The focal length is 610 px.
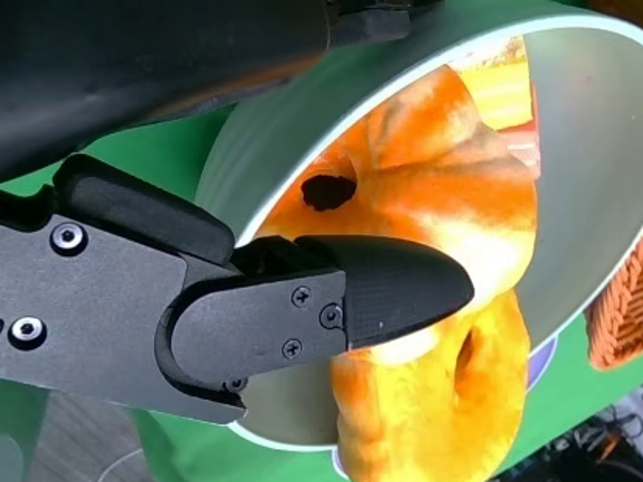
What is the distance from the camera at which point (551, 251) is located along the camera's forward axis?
11.19 inches

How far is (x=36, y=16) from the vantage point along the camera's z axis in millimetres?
68

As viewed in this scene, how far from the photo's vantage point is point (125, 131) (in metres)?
0.235

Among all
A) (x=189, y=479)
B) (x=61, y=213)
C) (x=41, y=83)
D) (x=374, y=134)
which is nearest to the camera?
(x=41, y=83)

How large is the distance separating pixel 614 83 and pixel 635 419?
2819 millimetres

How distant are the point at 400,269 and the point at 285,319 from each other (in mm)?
34

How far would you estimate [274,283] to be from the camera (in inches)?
4.79

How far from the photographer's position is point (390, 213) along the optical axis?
179mm

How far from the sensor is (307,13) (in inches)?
3.90

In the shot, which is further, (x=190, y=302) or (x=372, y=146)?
(x=372, y=146)

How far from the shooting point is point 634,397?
267.1 centimetres

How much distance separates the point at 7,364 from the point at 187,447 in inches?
12.47

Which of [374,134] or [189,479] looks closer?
[374,134]

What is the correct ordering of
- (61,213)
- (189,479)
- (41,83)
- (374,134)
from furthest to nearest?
(189,479) → (374,134) → (61,213) → (41,83)

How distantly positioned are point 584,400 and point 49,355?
2.223 ft

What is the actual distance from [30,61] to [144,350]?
5.9 cm

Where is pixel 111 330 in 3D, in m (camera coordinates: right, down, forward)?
(-0.036, 0.015, 0.107)

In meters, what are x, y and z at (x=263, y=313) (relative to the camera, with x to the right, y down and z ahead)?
(-0.011, 0.014, 0.123)

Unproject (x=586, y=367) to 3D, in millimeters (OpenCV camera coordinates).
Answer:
(266, 127, 607)

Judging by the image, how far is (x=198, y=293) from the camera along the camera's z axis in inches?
4.53

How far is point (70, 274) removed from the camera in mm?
100

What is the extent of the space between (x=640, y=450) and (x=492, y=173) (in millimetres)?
2900

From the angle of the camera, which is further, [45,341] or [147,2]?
[45,341]
